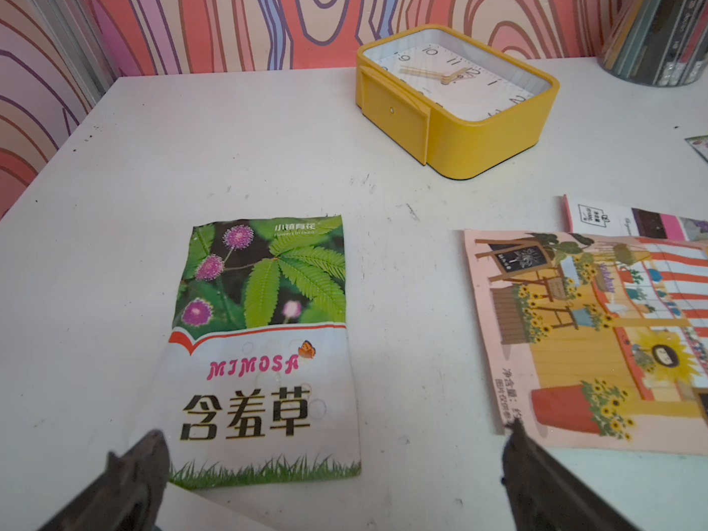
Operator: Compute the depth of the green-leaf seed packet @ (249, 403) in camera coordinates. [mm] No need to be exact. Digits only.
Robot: 164
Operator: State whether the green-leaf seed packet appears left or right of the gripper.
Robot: left
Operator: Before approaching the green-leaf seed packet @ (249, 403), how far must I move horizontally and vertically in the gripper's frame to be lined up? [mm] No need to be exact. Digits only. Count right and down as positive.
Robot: [-39, 44]
